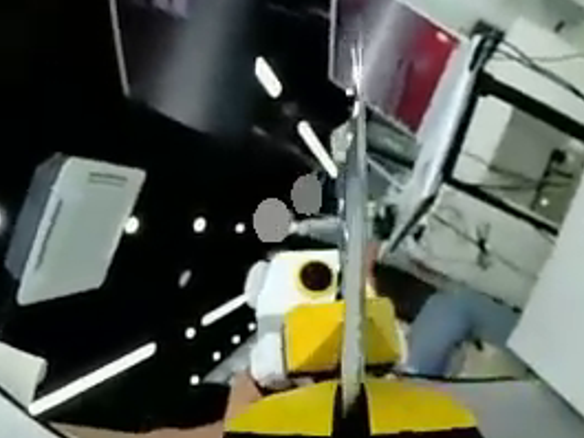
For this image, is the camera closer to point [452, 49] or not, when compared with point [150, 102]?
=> Yes
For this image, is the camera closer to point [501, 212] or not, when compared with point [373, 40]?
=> No
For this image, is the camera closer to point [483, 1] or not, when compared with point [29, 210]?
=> No
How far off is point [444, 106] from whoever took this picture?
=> 25.2 inches
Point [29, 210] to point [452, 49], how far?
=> 99.1 inches
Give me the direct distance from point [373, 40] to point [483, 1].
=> 150.9 inches
